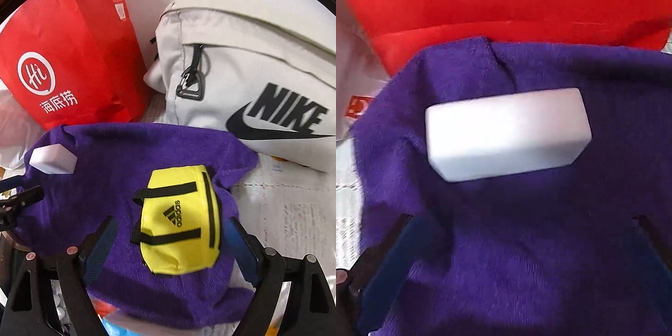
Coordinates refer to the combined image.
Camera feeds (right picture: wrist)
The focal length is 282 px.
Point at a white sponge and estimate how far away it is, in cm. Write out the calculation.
Position in the image: (508, 133)
Endpoints: (426, 146), (589, 123)
Size in pixels = √((589 - 426)² + (146 - 123)²) = 165 px
Physical size ≈ 8.1 cm
Depth = focal length × physical size / size in pixels = 282 × 8.1 / 165 = 13.8 cm
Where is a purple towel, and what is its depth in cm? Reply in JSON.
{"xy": [575, 236], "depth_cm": 16.1}
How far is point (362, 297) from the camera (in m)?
0.061
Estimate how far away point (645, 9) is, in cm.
15.9
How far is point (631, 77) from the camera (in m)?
0.196
